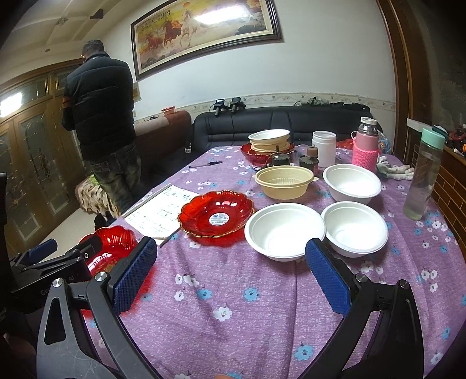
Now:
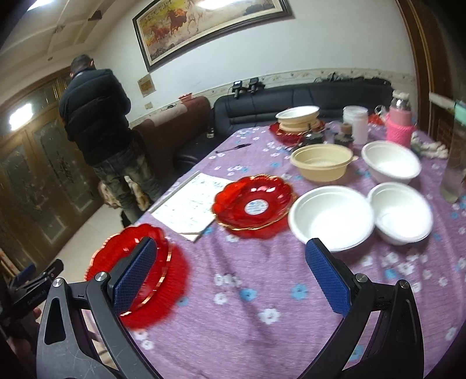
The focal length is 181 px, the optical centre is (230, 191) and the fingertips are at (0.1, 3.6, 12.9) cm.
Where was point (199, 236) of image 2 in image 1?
[165, 241]
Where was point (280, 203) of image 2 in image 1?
[240, 217]
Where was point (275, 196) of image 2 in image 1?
[236, 210]
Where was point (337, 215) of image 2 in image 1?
[292, 229]
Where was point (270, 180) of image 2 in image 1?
[234, 196]
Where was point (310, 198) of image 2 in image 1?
[266, 213]
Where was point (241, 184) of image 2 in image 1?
[207, 198]
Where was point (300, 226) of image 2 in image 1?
[255, 238]
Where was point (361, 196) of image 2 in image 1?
[316, 213]
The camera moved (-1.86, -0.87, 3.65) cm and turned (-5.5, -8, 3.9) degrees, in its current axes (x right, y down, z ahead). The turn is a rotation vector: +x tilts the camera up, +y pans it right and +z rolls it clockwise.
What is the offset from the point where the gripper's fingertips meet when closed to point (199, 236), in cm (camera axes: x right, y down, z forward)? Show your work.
In image 1: (165, 241)
Lens distortion: too large to triangulate
Depth: about 32.1 cm
Right of the camera: about -5.7 cm
Down from the camera: about 8.4 cm
From the fingertips = (right, down, depth) - fingertips = (-5.7, 8.4, 32.1) - (0.1, 3.6, 12.9) = (-5.8, 4.8, 19.2) cm
Between the fingers? no
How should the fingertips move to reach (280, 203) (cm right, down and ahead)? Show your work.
In image 1: (240, 217)
Lens distortion: too large to triangulate
Depth: about 32.2 cm
Right of the camera: about 9.1 cm
Down from the camera: about 2.3 cm
From the fingertips = (right, down, depth) - fingertips = (9.1, 2.3, 32.2) - (0.1, 3.6, 12.9) = (9.0, -1.3, 19.3) cm
Between the fingers? no
